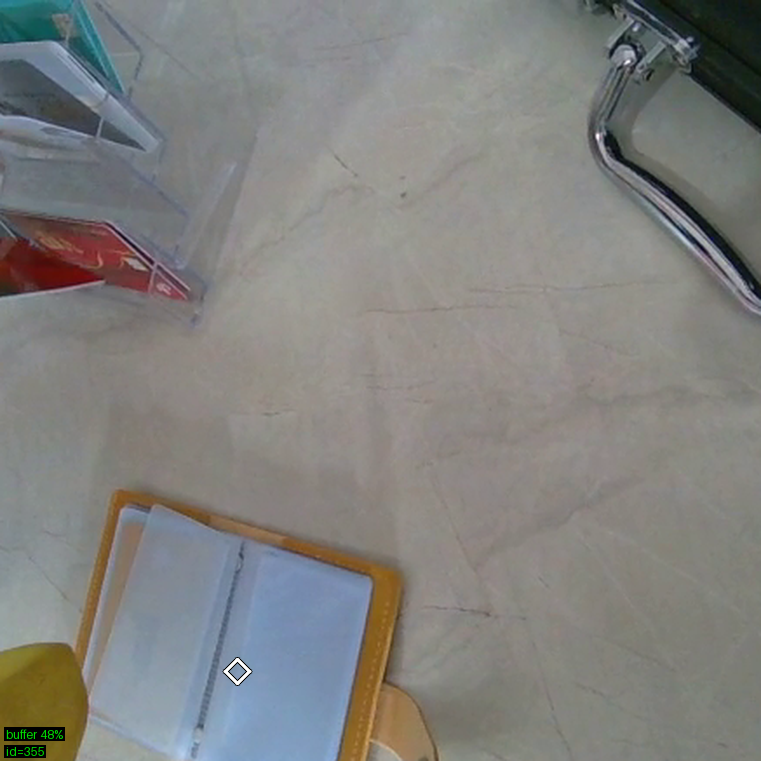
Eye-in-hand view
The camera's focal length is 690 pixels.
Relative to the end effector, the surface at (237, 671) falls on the left.
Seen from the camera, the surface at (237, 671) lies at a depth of 27.3 centimeters.
